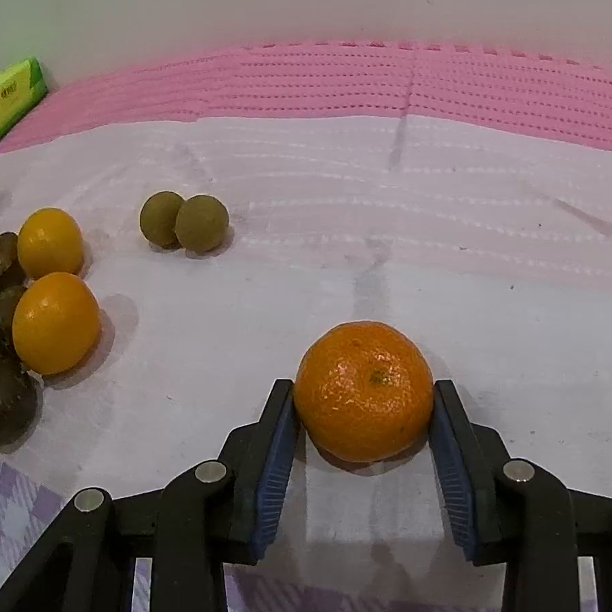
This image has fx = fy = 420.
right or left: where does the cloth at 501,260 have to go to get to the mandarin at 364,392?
left
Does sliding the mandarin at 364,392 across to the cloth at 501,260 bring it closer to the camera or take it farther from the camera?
farther
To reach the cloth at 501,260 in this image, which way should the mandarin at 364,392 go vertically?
up
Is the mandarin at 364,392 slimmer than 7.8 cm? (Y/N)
Y.
